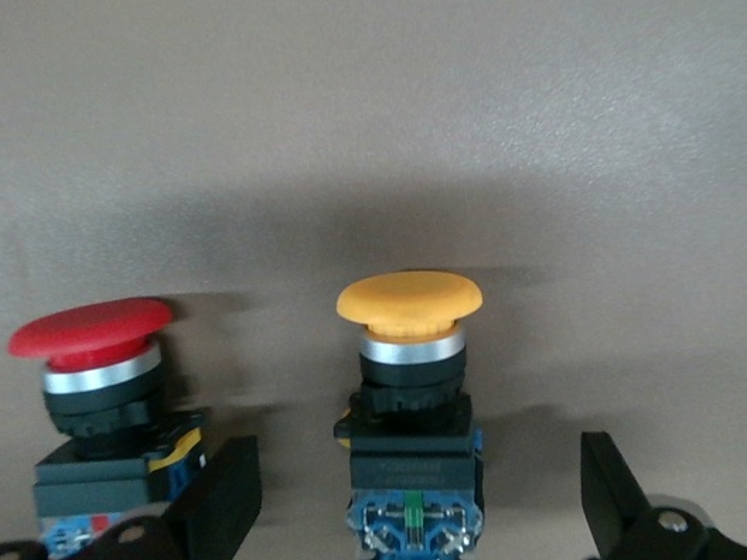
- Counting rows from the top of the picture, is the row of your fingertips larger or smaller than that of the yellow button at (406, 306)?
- Larger.
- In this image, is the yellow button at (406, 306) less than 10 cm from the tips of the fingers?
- Yes.
